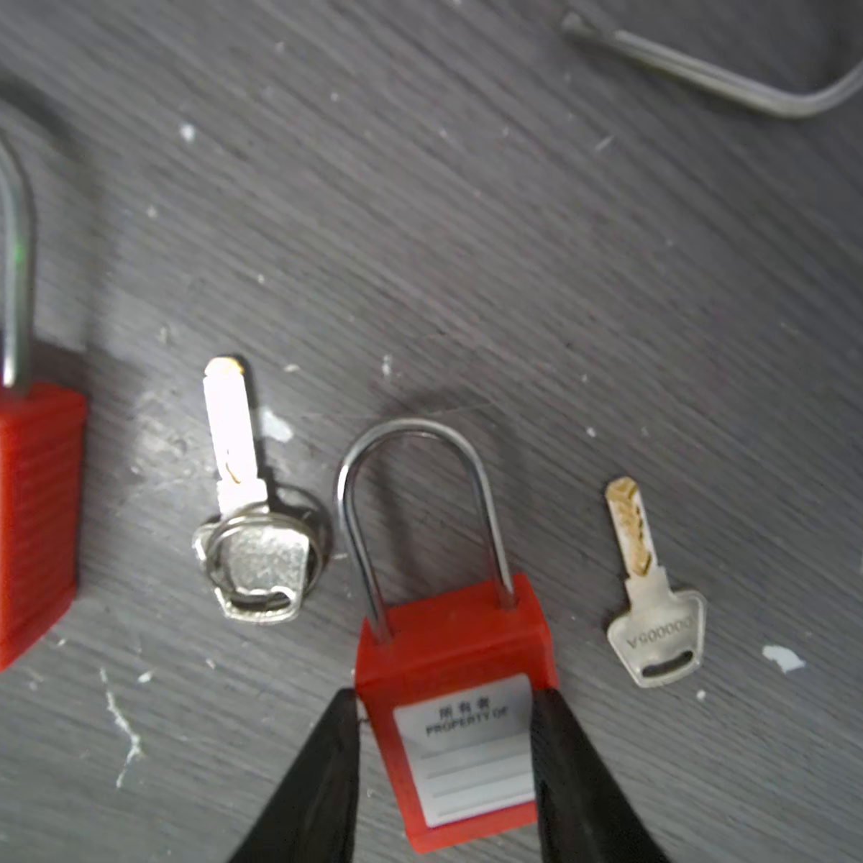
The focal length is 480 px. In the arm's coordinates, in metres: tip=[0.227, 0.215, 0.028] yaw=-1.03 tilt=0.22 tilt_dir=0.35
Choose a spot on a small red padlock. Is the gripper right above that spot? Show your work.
Small red padlock: pixel (465, 656)
Spot straight below the gripper: (445, 710)
Gap right in the picture ≈ 0.004 m
Gap up in the picture ≈ 0.012 m
Picture right, in the arm's axes = (cos(yaw), sin(yaw)) = (cos(-1.03), sin(-1.03)) = (0.515, -0.857)
Picture up, in the arm's axes = (-sin(yaw), cos(yaw)) = (0.857, 0.515)
Move = gap right · picture right + gap up · picture up = 0.004 · (0.515, -0.857) + 0.012 · (0.857, 0.515) = (0.012, 0.003) m
Target = tip + move = (0.227, 0.215) + (0.012, 0.003) = (0.239, 0.218) m
Distance to move = √(0.012² + 0.003²) = 0.012 m
Lined up (within 0.02 m)? 0.012 < 0.02, so yes
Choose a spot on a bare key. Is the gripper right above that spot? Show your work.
Bare key: pixel (652, 605)
Spot straight below the gripper: (445, 710)
Gap right in the picture ≈ 0.049 m
Gap up in the picture ≈ 0.008 m
Picture right, in the arm's axes = (cos(yaw), sin(yaw)) = (cos(-1.03), sin(-1.03)) = (0.515, -0.857)
Picture up, in the arm's axes = (-sin(yaw), cos(yaw)) = (0.857, 0.515)
Move = gap right · picture right + gap up · picture up = 0.049 · (0.515, -0.857) + 0.008 · (0.857, 0.515) = (0.032, -0.038) m
Target = tip + move = (0.227, 0.215) + (0.032, -0.038) = (0.259, 0.177) m
Distance to move = √(0.032² + (-0.038)²) = 0.050 m
Lined up (within 0.02 m)? 0.050 ≥ 0.02, so no
